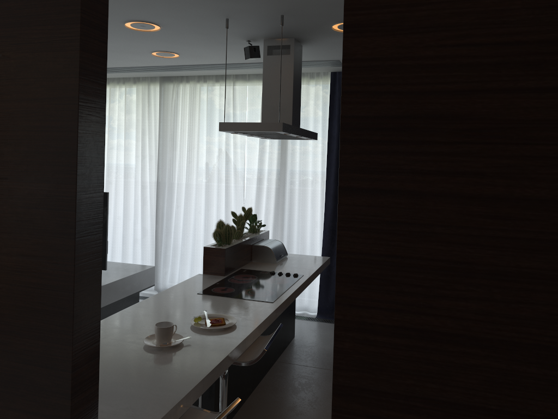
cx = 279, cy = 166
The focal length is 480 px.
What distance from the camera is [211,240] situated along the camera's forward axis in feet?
18.0

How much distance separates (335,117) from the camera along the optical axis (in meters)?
4.97

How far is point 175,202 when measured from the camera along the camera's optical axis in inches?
222

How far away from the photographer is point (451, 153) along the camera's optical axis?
941 mm

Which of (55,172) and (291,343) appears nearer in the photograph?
(55,172)

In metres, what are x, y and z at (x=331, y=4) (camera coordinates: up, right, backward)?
(0.96, 0.31, -2.87)

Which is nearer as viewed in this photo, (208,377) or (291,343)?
(208,377)

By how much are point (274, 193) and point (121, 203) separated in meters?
1.97

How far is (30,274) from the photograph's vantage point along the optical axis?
124cm

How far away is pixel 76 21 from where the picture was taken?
3.93ft

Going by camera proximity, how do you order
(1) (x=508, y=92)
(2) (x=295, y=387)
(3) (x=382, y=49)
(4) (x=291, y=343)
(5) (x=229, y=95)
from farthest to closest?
1. (5) (x=229, y=95)
2. (4) (x=291, y=343)
3. (2) (x=295, y=387)
4. (3) (x=382, y=49)
5. (1) (x=508, y=92)

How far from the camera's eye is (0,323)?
1.27m

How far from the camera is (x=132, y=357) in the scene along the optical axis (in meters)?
2.05

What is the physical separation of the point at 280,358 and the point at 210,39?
2.63m

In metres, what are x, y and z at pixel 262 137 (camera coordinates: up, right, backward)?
(0.23, -0.13, -3.86)

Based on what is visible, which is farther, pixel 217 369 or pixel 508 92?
pixel 217 369

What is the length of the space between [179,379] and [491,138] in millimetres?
1502

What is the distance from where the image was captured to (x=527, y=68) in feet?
2.96

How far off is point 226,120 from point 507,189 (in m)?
4.60

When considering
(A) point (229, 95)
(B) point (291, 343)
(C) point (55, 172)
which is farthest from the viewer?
(A) point (229, 95)

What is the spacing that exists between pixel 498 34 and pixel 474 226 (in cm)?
37

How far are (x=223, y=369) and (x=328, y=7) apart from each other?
2097mm

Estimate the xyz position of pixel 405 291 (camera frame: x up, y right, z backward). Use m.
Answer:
(-0.25, 0.25, -0.97)
